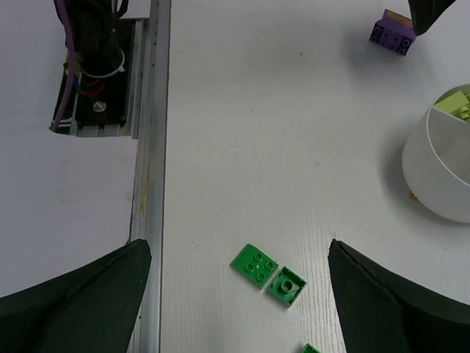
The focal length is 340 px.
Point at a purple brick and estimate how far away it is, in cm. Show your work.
Position in the image: (393, 32)
Edge pixels: (376, 23), (414, 41)
Size in pixels = sqrt((414 - 376)^2 + (41 - 23)^2) = 42 px
Physical size: about 6.3 cm
Distance from the camera = focal length * physical size / size in pixels = 340 * 6.3 / 42 = 51.0 cm
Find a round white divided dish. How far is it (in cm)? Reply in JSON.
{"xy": [465, 167], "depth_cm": 37.4}
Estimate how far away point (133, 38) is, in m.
0.539
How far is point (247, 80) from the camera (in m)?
0.507
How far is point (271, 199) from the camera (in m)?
0.431
